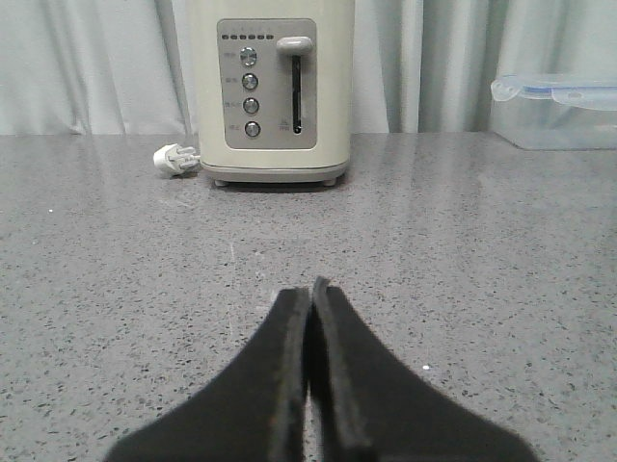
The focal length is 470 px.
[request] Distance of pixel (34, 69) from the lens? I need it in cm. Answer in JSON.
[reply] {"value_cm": 66}
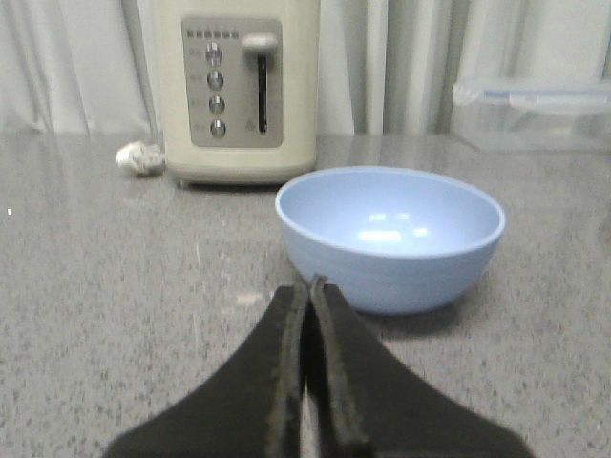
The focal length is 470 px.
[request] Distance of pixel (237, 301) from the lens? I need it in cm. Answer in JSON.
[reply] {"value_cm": 28}
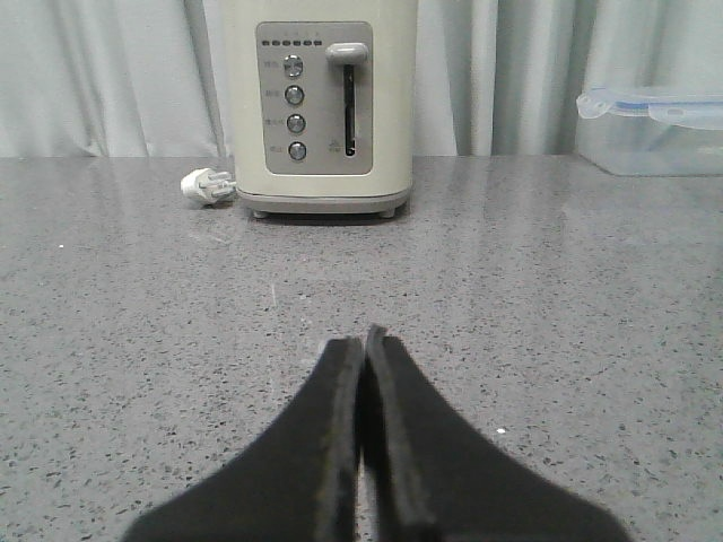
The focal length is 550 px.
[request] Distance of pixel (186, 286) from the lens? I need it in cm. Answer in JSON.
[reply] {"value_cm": 35}
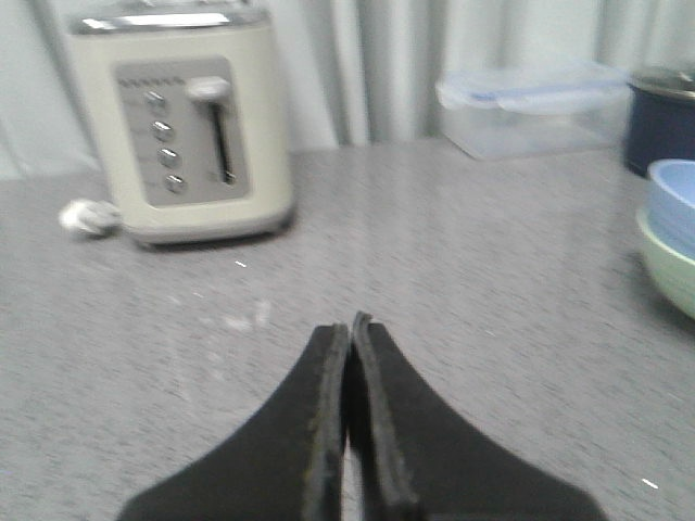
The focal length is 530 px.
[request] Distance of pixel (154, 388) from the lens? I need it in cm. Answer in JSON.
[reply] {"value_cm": 31}
